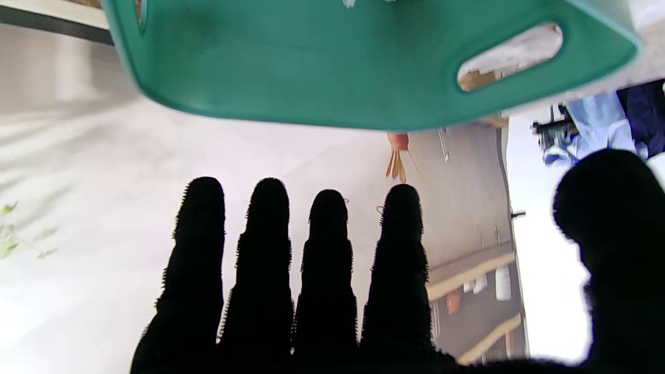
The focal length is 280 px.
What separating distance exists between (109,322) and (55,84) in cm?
28.7

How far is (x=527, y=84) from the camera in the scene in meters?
0.199

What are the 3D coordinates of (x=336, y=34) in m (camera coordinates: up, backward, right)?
(0.120, -0.224, 0.011)

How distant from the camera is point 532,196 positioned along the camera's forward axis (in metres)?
1.050

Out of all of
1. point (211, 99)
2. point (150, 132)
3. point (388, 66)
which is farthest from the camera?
point (150, 132)

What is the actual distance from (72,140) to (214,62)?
26.7cm

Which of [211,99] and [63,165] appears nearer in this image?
[211,99]

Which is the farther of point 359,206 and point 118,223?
point 359,206

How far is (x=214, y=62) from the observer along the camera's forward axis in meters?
0.185

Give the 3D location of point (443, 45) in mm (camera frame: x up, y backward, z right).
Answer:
(112, -226, 96)

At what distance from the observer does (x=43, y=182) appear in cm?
31.3

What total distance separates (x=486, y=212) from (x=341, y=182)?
0.586 meters

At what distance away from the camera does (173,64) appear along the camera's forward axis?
170 millimetres

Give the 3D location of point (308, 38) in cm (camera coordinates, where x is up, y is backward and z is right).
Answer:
(11.2, -21.6, -1.1)

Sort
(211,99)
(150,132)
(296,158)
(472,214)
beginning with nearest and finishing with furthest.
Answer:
(211,99)
(150,132)
(296,158)
(472,214)

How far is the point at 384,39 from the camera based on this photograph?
9.33 inches

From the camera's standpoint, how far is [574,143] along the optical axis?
41.39 inches

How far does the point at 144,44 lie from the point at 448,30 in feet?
0.689

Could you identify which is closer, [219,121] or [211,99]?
[211,99]

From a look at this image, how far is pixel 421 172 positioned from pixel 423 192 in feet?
0.168

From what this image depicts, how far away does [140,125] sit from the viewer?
0.372 metres

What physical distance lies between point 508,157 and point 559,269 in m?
0.421

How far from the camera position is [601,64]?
0.518ft
